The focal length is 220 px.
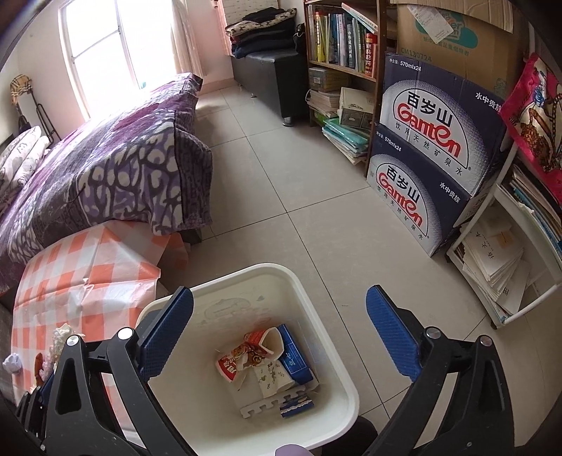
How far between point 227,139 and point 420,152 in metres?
0.918

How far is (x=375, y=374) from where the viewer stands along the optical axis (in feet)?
1.192

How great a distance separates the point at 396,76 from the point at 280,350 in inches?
27.04

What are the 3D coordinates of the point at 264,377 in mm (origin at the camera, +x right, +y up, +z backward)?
(-33, -299, -362)

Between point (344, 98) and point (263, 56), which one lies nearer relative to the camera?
point (344, 98)

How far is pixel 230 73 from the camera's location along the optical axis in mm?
1826

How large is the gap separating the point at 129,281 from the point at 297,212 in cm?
51.1

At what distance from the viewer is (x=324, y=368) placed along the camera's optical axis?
232 millimetres

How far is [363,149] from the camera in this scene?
0.672m

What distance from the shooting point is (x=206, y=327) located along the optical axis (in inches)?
12.45

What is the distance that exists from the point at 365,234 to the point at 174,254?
1.781 ft

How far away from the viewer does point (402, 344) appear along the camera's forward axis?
6.5 cm

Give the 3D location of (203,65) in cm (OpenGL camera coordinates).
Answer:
(-79.1, 167.9, -164.3)

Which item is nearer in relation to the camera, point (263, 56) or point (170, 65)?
point (263, 56)

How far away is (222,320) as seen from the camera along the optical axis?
0.320 meters

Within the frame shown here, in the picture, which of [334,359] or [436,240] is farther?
[436,240]

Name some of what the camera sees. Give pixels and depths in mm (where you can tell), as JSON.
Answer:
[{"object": "bin", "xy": [326, 379]}, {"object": "low white rack", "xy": [499, 259]}, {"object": "blue box", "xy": [293, 354], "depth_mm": 368}]

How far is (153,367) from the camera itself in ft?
0.193
